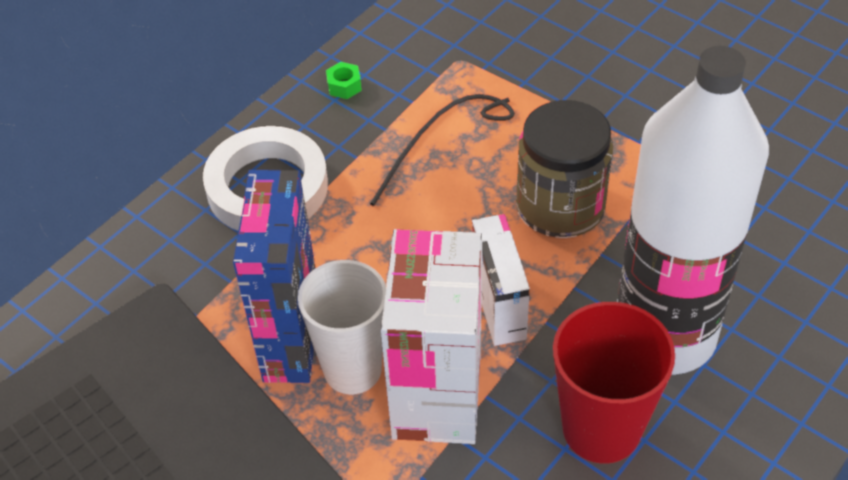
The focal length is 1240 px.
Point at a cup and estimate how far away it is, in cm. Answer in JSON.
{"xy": [610, 369], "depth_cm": 98.8}
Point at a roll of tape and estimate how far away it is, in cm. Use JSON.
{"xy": [255, 150], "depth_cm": 118.2}
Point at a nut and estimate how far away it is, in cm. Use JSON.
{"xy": [343, 74], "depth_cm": 125.4}
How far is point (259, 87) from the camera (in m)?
2.401
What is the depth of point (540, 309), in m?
1.073
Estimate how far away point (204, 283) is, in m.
1.103
